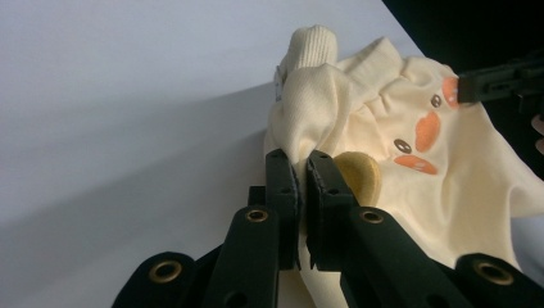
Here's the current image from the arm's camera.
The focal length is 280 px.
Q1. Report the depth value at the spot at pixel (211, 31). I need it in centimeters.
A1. 24.3 centimeters.

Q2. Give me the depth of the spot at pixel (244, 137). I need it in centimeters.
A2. 20.9 centimeters.

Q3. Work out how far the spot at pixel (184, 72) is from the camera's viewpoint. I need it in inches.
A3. 8.2 inches.

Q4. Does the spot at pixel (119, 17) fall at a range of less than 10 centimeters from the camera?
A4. No.

